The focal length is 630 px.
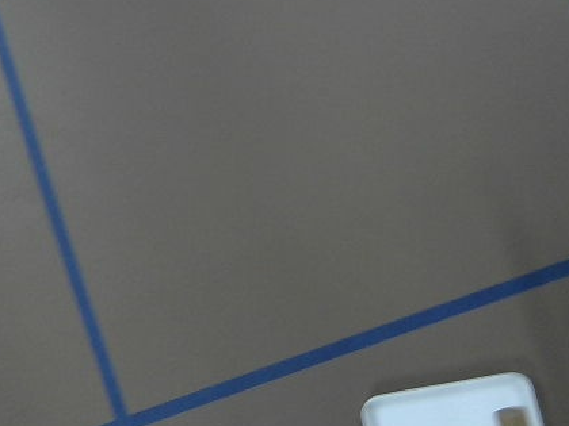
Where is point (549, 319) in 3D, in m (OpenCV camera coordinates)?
(0.168, 0.068, 0.400)

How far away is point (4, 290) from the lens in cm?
46.3

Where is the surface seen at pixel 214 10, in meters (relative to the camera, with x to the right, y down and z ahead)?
(-0.051, -0.148, 0.453)

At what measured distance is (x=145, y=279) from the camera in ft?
1.464

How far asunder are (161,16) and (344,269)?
0.747ft

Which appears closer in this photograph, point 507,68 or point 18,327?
point 507,68

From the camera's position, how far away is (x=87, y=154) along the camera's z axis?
1.512 feet

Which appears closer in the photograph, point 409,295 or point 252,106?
point 409,295

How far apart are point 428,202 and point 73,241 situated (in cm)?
25.2

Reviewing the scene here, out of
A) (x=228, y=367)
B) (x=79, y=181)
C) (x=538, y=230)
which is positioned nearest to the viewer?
(x=538, y=230)

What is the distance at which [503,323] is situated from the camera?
1.326 feet

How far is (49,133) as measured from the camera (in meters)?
0.467

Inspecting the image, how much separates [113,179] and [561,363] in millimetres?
325

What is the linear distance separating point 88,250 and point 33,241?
0.044m

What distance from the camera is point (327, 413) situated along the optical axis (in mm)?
419

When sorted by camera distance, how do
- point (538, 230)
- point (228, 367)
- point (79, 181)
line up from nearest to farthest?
point (538, 230) → point (228, 367) → point (79, 181)

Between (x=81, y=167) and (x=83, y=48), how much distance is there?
0.090 meters

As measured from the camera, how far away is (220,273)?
0.438 metres

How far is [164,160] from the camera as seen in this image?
45.1cm

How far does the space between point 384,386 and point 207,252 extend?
14.7 cm

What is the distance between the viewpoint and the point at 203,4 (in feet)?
1.493

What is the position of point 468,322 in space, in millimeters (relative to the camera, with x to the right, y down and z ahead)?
(118, 70, 408)
